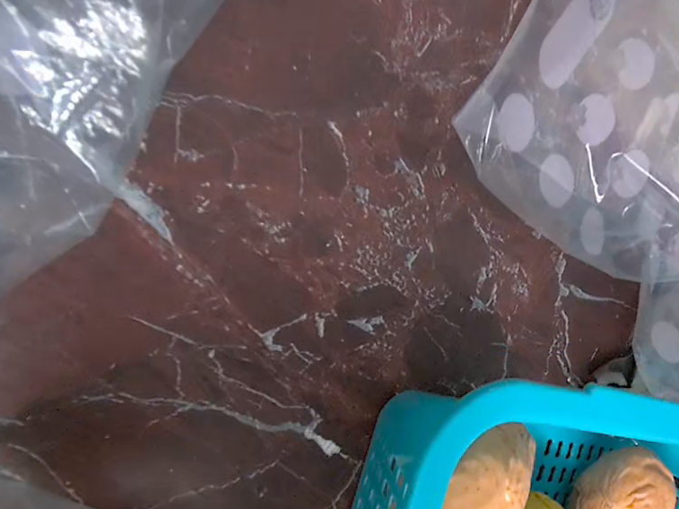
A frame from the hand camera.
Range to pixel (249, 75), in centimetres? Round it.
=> 25 centimetres.
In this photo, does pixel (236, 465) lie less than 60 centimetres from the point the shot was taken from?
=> Yes
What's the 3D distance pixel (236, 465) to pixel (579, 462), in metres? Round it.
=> I get 0.20 metres.
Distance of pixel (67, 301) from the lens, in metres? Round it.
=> About 0.25 metres from the camera.
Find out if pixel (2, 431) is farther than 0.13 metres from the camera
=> Yes
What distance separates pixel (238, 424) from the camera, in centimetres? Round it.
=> 27 centimetres or so.
